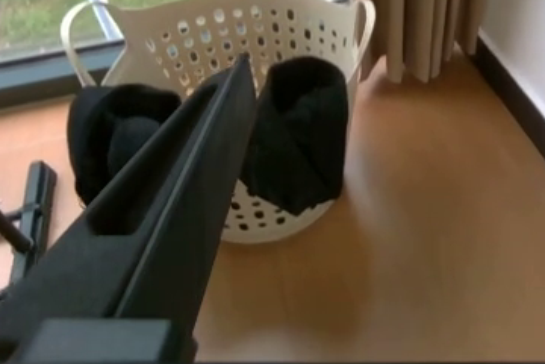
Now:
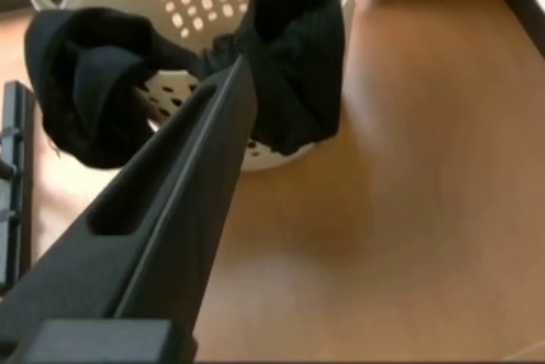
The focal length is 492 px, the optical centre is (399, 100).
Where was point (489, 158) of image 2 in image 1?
[484, 232]
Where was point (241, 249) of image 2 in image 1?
[242, 321]
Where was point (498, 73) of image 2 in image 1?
[490, 154]
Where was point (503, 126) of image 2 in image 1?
[496, 203]
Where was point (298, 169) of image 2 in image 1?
[301, 245]
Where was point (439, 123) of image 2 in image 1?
[435, 200]
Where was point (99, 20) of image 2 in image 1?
[135, 94]
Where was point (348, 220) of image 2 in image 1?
[349, 293]
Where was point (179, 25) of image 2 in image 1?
hidden
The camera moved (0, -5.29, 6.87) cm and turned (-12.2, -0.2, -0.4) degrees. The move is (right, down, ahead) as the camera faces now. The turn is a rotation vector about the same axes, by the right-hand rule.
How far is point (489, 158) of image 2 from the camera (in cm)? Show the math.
In image 1: (484, 232)
Lens distortion: small
With the camera's turn undone = (484, 232) rotated by (12.2, 0.2, 0.4) degrees = (482, 125)
Disparity in y = 125 - 158 = -33 px
Pixels from centre = 125 - 100 = 25 px
Depth = (focal length * move down - pixels from centre * move ahead) / disparity = (492 * (-5.29) - 25 * 6.87) / (-33) = (-2602.68 - 171.75) / (-33) = -2774.43 / (-33) = 84.1 cm
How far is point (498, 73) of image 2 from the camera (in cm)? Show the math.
In image 1: (490, 154)
Lens distortion: small
With the camera's turn undone = (490, 154) rotated by (12.2, 0.2, 0.4) degrees = (492, 49)
Disparity in y = 49 - 73 = -24 px
Pixels from centre = 49 - 100 = -51 px
Depth = (focal length * move down - pixels from centre * move ahead) / disparity = (492 * (-5.29) - (-51) * 6.87) / (-24) = (-2602.68 - (-350.37)) / (-24) = -2252.31 / (-24) = 93.8 cm
